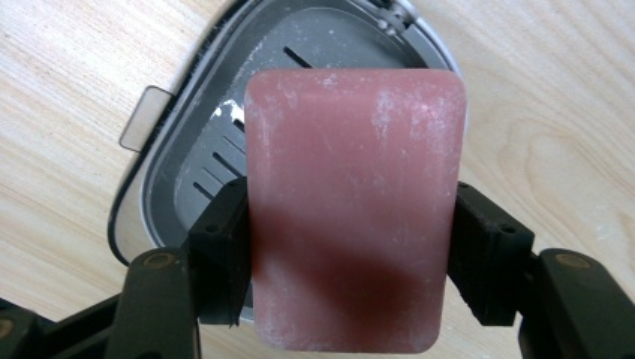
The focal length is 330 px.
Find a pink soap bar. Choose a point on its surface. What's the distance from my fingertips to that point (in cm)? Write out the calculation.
Where the fingertips would meet: at (342, 198), depth ≈ 11.2 cm
Pink soap bar: at (354, 130), depth ≈ 7.2 cm
Forward = object depth - fingertip depth = 7.2 - 11.2 = -4.0 cm
Right of the fingertips ≈ -0.1 cm
Down from the fingertips ≈ -1.7 cm
Total distance = √(forward² + right² + down²) = √((-4.0)² + (-0.1)² + (-1.7)²) = 4.3 cm
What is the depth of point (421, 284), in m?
0.08
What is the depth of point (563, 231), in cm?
17.5
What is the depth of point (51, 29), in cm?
13.7
